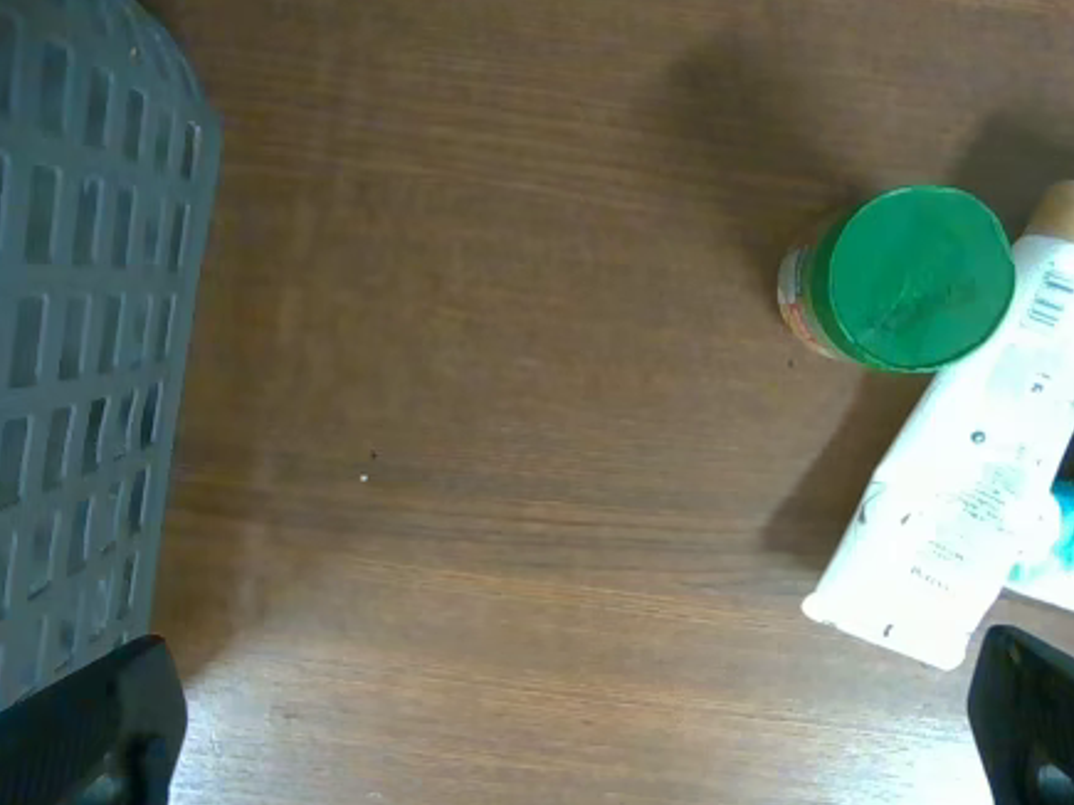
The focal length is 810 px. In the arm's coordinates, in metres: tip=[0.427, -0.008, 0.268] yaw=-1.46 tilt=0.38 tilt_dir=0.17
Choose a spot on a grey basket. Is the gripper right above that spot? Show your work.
Grey basket: pixel (6, 141)
Where the gripper would land: (595, 423)
Offset right in the image ≈ -0.157 m
Offset up in the image ≈ 0.092 m
Image right, in the arm's axes = (cos(yaw), sin(yaw)) = (cos(-1.46), sin(-1.46)) = (0.111, -0.994)
Image up, in the arm's axes = (-sin(yaw), cos(yaw)) = (0.994, 0.111)
Move = offset right · image right + offset up · image up = -0.157 · (0.111, -0.994) + 0.092 · (0.994, 0.111) = (0.074, 0.166) m
New position = tip + move = (0.427, -0.008) + (0.074, 0.166) = (0.501, 0.158) m
Distance to move = √(0.074² + 0.166²) = 0.182 m
Lined up (within 0.02 m)? 0.182 ≥ 0.02, so no
